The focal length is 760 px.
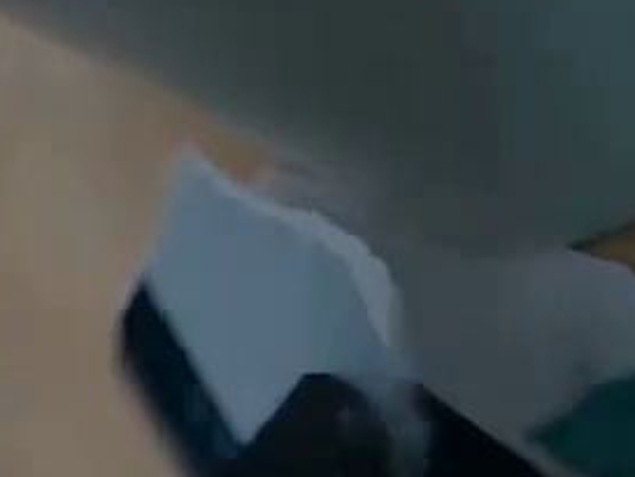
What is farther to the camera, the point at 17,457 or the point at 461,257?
the point at 17,457

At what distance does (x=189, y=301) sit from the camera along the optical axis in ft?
0.558

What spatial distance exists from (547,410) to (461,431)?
0.038m

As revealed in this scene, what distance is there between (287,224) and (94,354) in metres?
0.068

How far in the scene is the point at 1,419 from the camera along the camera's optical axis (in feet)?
0.680

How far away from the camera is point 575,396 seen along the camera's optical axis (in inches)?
4.57

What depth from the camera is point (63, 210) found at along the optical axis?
217 millimetres

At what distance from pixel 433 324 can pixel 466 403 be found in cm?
1.6

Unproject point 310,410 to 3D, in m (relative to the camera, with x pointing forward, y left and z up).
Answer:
(0.093, 0.001, -0.021)

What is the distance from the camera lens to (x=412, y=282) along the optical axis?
141 mm

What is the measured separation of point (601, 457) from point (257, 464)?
5.7cm

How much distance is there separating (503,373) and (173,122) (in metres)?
0.113

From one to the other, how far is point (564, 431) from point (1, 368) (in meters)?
0.163

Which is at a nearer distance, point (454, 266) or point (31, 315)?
point (454, 266)

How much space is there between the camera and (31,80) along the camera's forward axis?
0.251 m

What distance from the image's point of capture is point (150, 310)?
0.179 metres

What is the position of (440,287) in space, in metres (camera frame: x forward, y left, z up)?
(0.137, -0.022, -0.009)

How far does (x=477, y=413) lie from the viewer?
0.412ft

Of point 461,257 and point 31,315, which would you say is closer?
point 461,257

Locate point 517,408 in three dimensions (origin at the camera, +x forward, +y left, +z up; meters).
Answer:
(0.122, -0.032, -0.027)

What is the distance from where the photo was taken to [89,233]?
20.6 centimetres
